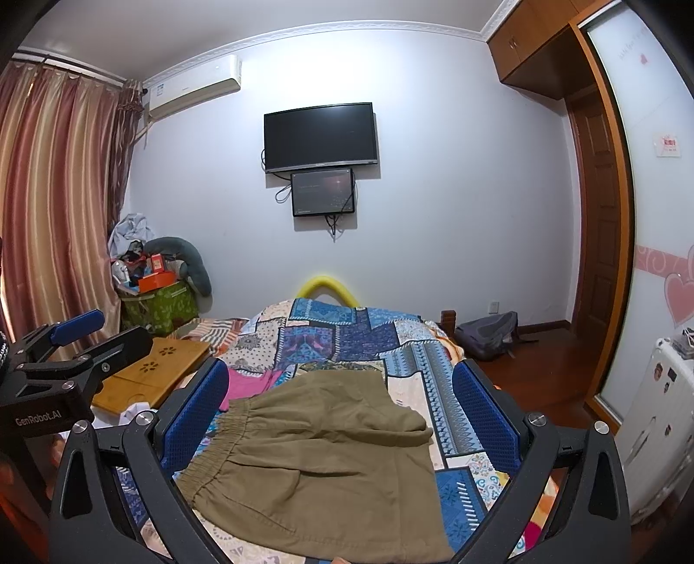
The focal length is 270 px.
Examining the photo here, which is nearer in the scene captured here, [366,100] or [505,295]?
[366,100]

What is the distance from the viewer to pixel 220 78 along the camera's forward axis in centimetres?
135.4

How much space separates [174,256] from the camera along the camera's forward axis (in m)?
1.633

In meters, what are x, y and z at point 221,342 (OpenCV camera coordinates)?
(-0.533, 0.250, 1.124)

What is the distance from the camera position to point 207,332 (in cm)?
118.7

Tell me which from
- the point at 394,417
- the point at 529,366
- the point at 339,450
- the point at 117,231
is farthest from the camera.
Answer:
the point at 117,231

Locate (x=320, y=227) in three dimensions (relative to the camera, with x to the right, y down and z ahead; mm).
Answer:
(-122, -399, 1733)

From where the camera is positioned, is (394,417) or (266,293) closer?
(394,417)

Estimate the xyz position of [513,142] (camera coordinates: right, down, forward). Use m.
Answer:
(1.307, -1.088, 1.473)

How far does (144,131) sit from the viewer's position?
159.3cm

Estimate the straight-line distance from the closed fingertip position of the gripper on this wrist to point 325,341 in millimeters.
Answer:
780

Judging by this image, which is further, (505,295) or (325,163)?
(505,295)

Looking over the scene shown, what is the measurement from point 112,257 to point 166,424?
2.231m

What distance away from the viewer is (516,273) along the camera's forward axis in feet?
5.657

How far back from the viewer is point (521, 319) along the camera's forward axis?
1819 millimetres

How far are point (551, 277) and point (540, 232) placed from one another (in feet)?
1.338

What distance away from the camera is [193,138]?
5.290 feet

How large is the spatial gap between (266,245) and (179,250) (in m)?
0.637

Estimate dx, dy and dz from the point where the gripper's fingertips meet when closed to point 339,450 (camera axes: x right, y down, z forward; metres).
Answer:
(0.000, 0.229, 0.251)

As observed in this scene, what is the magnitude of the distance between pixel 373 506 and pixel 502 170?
6.742ft

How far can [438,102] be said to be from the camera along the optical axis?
4.766 ft

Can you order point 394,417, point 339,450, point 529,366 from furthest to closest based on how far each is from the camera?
1. point 529,366
2. point 394,417
3. point 339,450

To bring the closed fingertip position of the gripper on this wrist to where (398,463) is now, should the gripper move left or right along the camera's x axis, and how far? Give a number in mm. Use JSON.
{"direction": "right", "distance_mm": 98}

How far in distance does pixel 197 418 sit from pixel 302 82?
2060mm

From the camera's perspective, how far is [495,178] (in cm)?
156.1

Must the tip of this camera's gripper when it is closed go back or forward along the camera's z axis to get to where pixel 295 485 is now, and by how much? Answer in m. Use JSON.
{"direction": "forward", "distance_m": 0.154}

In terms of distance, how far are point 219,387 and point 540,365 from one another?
196.1 centimetres
